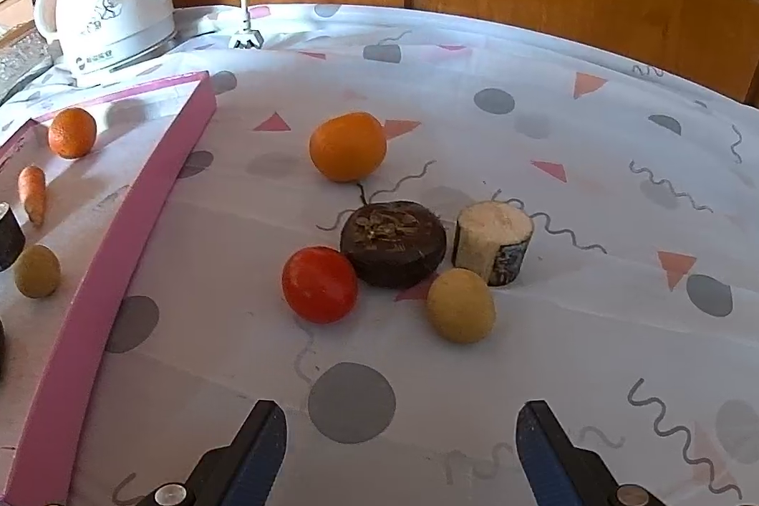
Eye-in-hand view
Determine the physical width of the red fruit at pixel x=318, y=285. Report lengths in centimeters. Around 2.9cm
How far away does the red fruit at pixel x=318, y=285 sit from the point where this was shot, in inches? Around 6.3in
